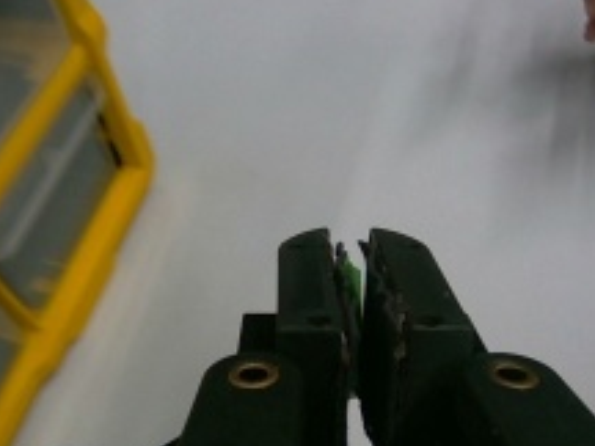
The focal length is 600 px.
- Which one is closer to the lens, the spot at pixel x=17, y=1 or the spot at pixel x=400, y=141, in this image?
- The spot at pixel x=17, y=1.
- What depth does the camera see the spot at pixel x=384, y=196 at? Round it.
- 39cm.
- How far away from the viewer does the spot at pixel x=345, y=370 sit? Round it.
- 8cm.
- Which one is less deep in the scene, the spot at pixel x=130, y=260 or the spot at pixel x=72, y=50?
- The spot at pixel x=72, y=50.
